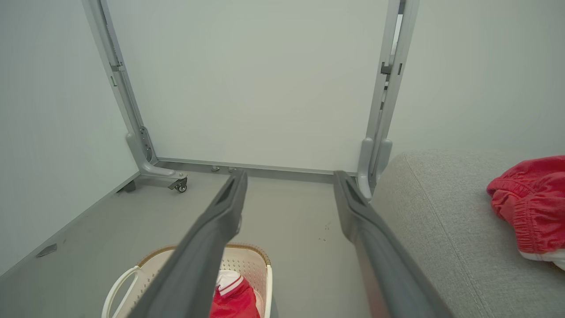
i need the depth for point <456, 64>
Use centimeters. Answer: 64.7 cm.
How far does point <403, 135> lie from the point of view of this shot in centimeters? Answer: 77.9 cm.
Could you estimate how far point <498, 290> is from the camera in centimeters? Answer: 22.1 cm.
